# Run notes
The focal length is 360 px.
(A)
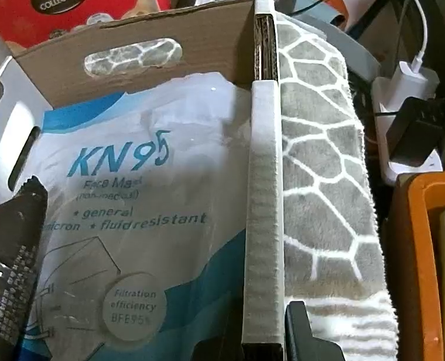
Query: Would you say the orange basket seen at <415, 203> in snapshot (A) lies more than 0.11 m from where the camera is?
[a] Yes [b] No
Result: [a] Yes
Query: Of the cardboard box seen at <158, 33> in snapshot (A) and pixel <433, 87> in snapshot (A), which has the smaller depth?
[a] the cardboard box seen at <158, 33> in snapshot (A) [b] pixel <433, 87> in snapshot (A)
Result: [a] the cardboard box seen at <158, 33> in snapshot (A)
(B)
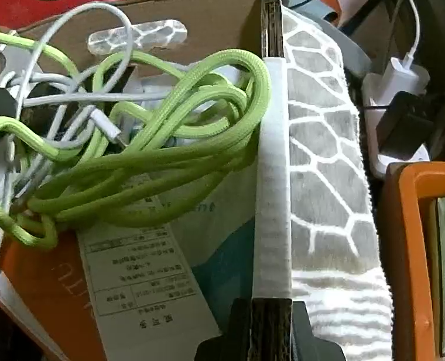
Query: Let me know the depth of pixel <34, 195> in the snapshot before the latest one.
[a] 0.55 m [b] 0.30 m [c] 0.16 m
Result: [c] 0.16 m
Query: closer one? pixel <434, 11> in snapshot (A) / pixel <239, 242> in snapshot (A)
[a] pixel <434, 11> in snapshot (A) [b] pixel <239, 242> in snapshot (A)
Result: [b] pixel <239, 242> in snapshot (A)
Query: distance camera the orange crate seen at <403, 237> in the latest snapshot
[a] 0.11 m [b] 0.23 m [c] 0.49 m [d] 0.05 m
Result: [b] 0.23 m
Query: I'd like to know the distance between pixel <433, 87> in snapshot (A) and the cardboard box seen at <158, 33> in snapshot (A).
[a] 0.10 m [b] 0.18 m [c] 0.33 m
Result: [c] 0.33 m
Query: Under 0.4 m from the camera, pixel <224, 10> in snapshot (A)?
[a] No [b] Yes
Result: [b] Yes
